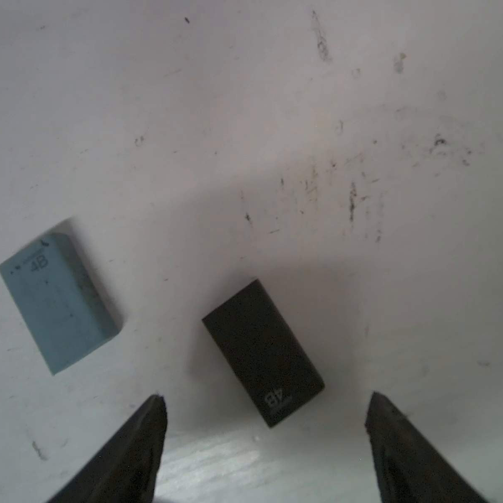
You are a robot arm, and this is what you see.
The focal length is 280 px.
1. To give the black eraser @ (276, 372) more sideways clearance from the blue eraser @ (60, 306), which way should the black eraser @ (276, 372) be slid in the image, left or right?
right
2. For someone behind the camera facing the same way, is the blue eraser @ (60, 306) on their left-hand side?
yes
